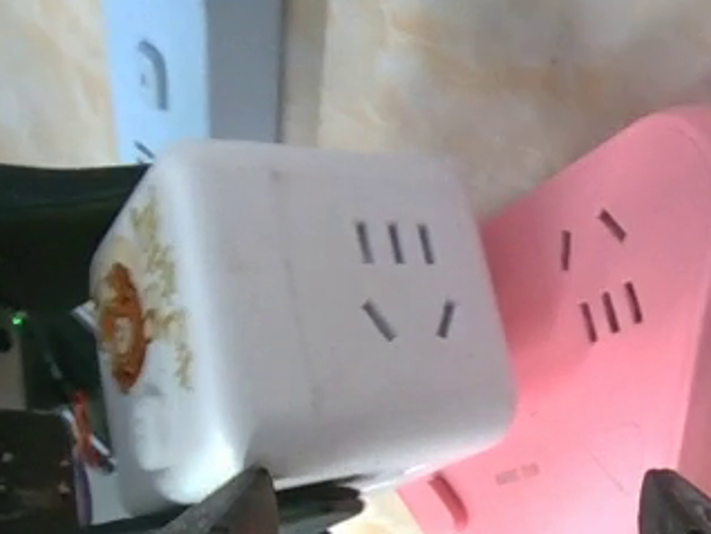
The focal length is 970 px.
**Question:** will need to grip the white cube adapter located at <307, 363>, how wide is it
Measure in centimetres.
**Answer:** 7.0

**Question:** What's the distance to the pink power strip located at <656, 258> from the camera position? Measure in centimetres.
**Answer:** 16.2

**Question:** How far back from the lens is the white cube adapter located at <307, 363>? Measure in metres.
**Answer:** 0.147

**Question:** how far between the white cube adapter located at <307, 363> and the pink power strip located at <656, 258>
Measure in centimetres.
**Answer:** 6.0

